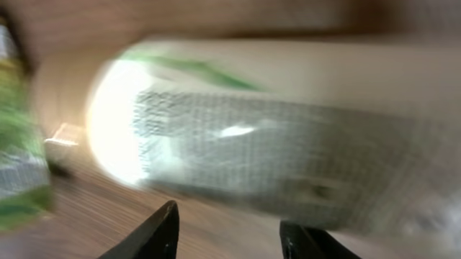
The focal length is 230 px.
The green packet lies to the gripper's left.
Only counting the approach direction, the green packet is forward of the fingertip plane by 5.3 centimetres.
